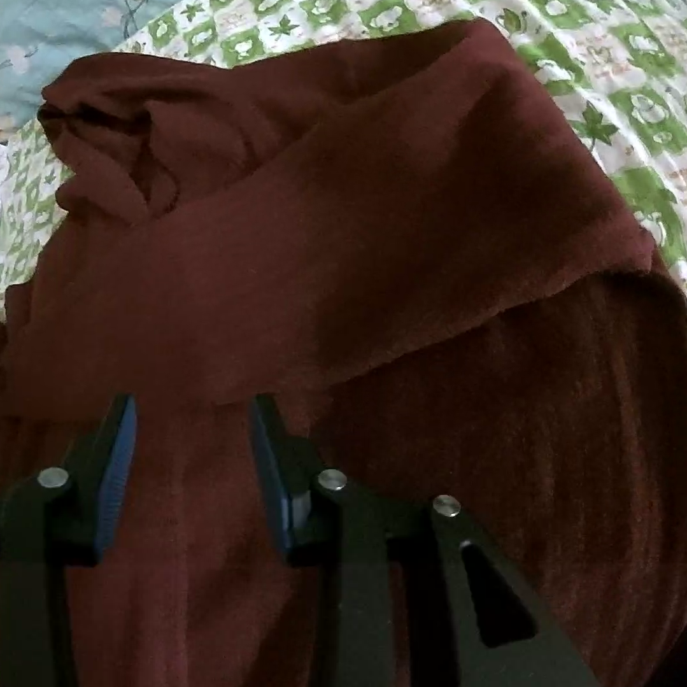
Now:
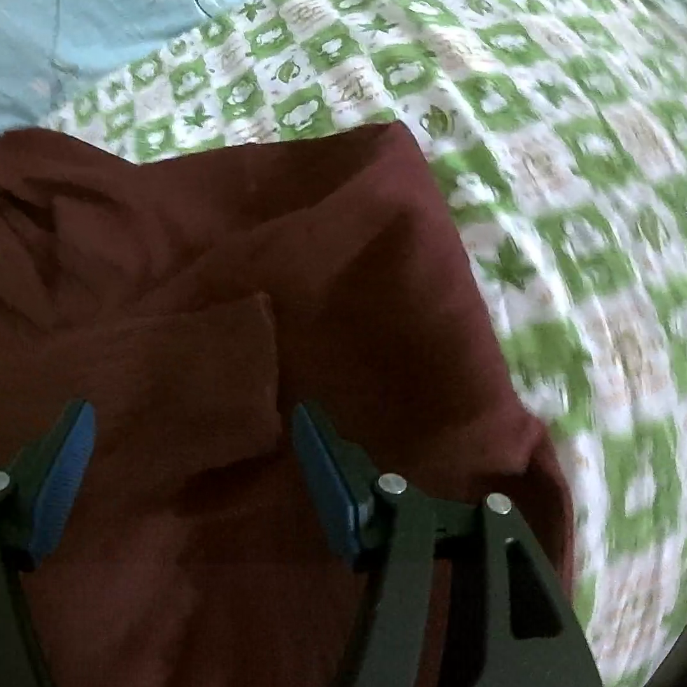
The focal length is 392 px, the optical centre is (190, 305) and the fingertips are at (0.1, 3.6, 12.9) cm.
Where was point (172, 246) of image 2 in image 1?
[276, 127]
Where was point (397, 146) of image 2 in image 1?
[485, 30]
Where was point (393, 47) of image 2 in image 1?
out of view
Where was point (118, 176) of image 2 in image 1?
[211, 77]
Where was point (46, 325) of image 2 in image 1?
[143, 217]
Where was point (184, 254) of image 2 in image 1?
[290, 132]
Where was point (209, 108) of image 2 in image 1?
[294, 19]
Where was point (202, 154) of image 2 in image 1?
[297, 52]
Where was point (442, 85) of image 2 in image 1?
out of view
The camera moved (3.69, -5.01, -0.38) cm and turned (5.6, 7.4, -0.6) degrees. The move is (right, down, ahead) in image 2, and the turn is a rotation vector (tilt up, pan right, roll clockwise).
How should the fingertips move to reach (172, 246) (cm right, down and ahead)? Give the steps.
Same point in image 1: (276, 127)
Lens distortion: too large to triangulate
Depth by eye ≈ 22.7 cm
Right of the camera = (x − centre x) × depth ÷ focal length = (172 − 190) × 22.7 ÷ 392 = -1.0 cm
Down from the camera = (y − centre y) × depth ÷ focal length = (246 − 305) × 22.7 ÷ 392 = -3.4 cm
Offset = (right, down, depth) − fingertips = (-1.0, -3.4, 22.7) − (0.1, 3.6, 12.9) = (-1.1, -7.0, 9.8) cm
Would closing now pinch that exact spot? no
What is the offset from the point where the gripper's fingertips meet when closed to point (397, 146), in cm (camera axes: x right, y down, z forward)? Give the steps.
Same point in image 1: (485, 30)
Lens distortion: too large to triangulate
Depth by eye ≈ 15.7 cm
Right of the camera ≈ 9.9 cm
Down from the camera ≈ -7.6 cm
Offset = (right, down, depth) − fingertips = (9.9, -7.6, 15.7) − (0.1, 3.6, 12.9) = (9.8, -11.2, 2.8) cm
Would closing now pinch that exact spot? no
